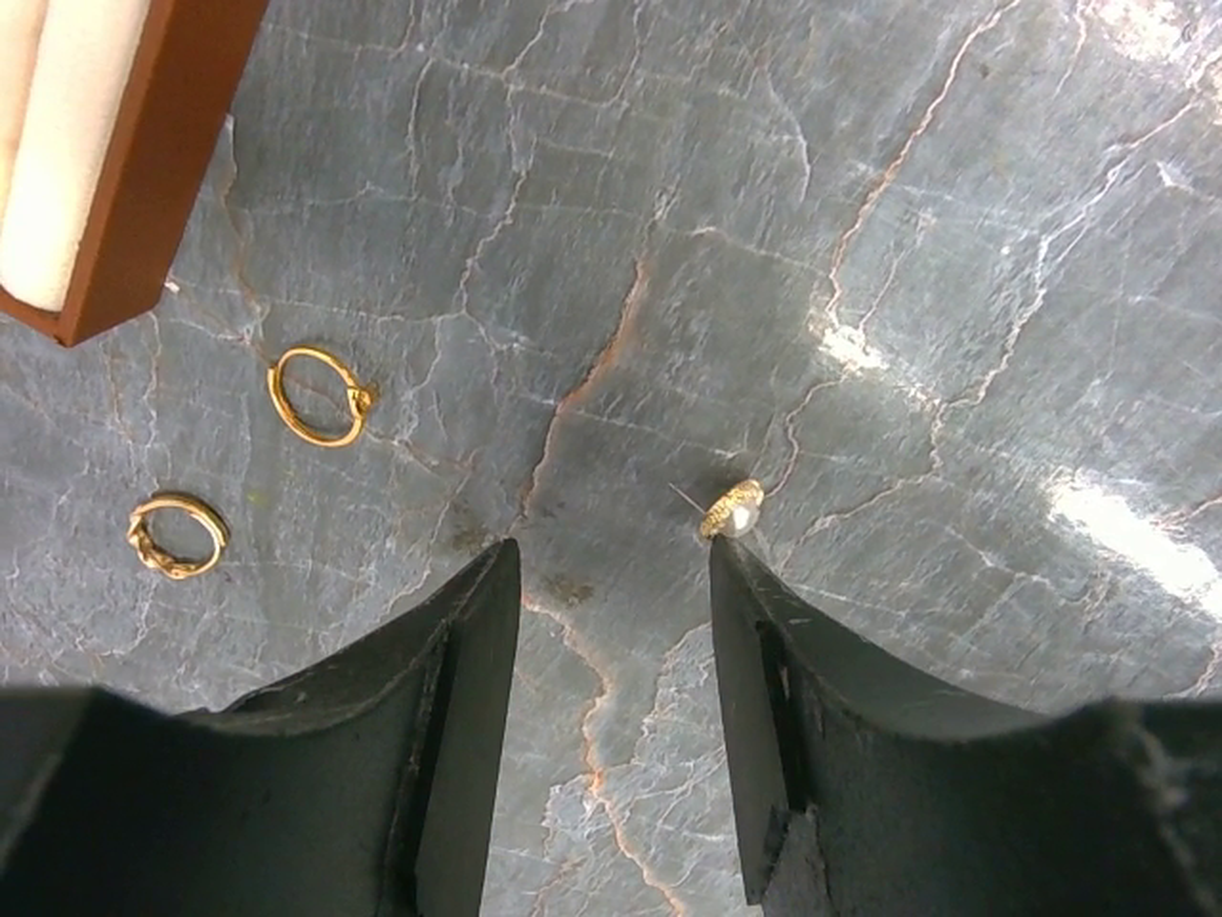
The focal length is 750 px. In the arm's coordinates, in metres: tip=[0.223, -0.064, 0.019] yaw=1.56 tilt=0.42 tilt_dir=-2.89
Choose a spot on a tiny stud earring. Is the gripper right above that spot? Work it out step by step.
Tiny stud earring: at (732, 516)
Spot straight below the gripper: (621, 524)
Offset right in the image ≈ 0.024 m
Offset up in the image ≈ 0.003 m
Image right, in the arm's axes = (cos(yaw), sin(yaw)) = (cos(1.56), sin(1.56)) = (0.011, 1.000)
Image up, in the arm's axes = (-sin(yaw), cos(yaw)) = (-1.000, 0.011)
Move = offset right × image right + offset up × image up = 0.024 × (0.011, 1.000) + 0.003 × (-1.000, 0.011) = (-0.003, 0.024) m
New position = tip + move = (0.223, -0.064) + (-0.003, 0.024) = (0.220, -0.040) m
Distance to move = √((-0.003)² + 0.024²) = 0.024 m
Lined up (within 0.02 m)? 0.024 ≥ 0.02, so no
